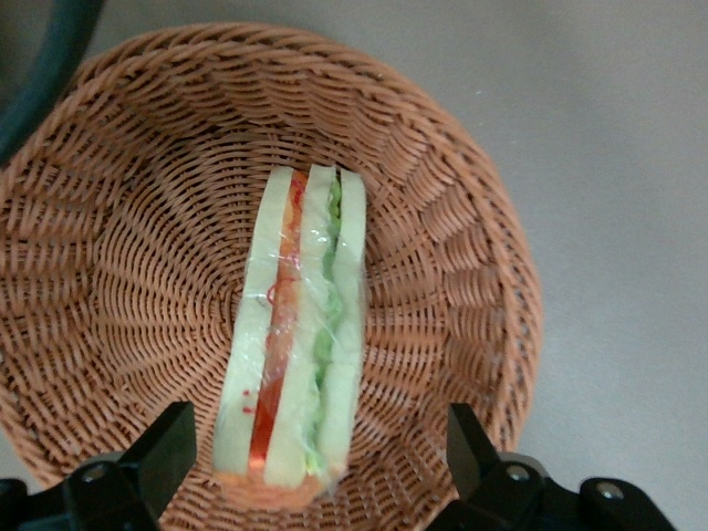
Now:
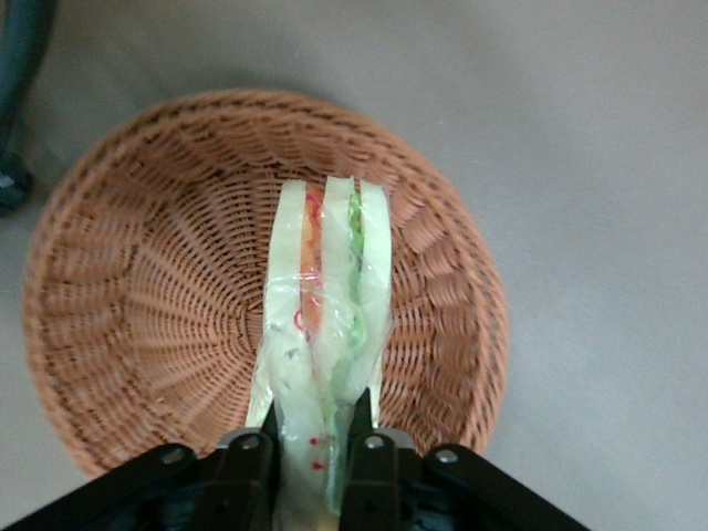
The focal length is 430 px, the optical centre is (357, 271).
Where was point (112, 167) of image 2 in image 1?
[83, 106]
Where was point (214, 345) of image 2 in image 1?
[191, 330]
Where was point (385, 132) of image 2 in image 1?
[415, 89]
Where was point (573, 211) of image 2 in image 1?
[621, 210]
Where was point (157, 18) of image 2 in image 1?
out of view
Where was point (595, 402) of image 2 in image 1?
[624, 431]
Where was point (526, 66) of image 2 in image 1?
[584, 33]
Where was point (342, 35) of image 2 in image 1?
out of view
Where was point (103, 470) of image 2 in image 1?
[46, 465]
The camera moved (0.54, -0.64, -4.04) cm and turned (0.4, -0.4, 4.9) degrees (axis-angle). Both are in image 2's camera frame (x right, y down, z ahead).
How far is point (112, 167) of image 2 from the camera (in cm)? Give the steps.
In image 1: (83, 106)
Lens distortion: small
With the camera's turn undone = (83, 106) rotated by (-0.4, 0.4, -4.9) degrees = (75, 134)
Shift in x = 75 − 112 = -37 px
Pixels from centre = 75 − 357 = -282 px
Depth = (focal length × move right − pixels from centre × move ahead) / shift = (430 × 0.54 − (-282) × (-4.04)) / (-37) = (232.2 − 1139.28) / (-37) = -907.08 / (-37) = 24.5 cm
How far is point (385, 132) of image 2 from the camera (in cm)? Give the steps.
In image 1: (415, 89)
Lens distortion: small
With the camera's turn undone = (415, 89) rotated by (-0.4, 0.4, -4.9) degrees = (402, 88)
Shift in y = 88 − 132 = -44 px
Pixels from centre = 88 − 271 = -183 px
Depth = (focal length × move down − pixels from centre × move ahead) / shift = (430 × (-0.64) − (-183) × (-4.04)) / (-44) = (-275.2 − 739.32) / (-44) = -1014.52 / (-44) = 23.1 cm
